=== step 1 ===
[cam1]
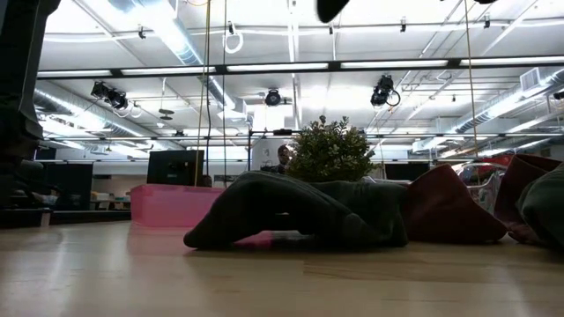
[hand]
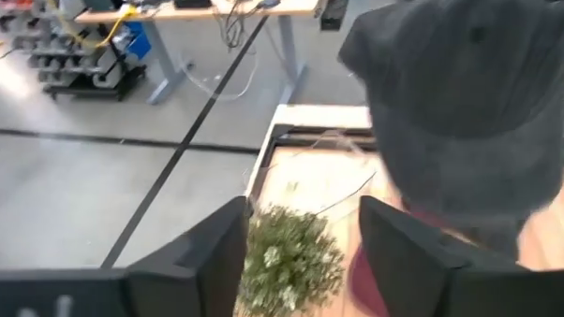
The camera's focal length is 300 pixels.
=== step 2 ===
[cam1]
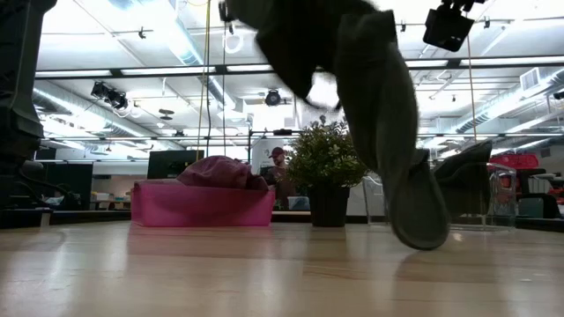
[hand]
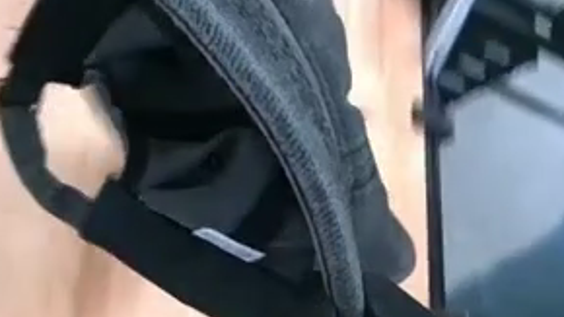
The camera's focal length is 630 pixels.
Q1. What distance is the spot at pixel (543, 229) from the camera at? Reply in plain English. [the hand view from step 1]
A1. The photo places the spot at pixel (543, 229) at a depth of 2.0 feet.

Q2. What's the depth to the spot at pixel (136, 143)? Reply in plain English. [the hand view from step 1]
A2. The camera sees the spot at pixel (136, 143) at a depth of 7.7 feet.

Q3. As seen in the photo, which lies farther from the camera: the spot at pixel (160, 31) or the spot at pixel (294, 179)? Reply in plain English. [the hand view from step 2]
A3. Of the spot at pixel (160, 31) and the spot at pixel (294, 179), the one sitting further away is the spot at pixel (160, 31).

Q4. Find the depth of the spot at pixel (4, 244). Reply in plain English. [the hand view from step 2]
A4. Looking through the camera, the spot at pixel (4, 244) is about 1.4 feet away.

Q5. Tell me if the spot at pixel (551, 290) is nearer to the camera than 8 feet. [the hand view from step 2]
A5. Yes.

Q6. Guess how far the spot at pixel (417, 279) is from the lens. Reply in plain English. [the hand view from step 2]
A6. The spot at pixel (417, 279) lies at roughly 2.0 feet from the camera.

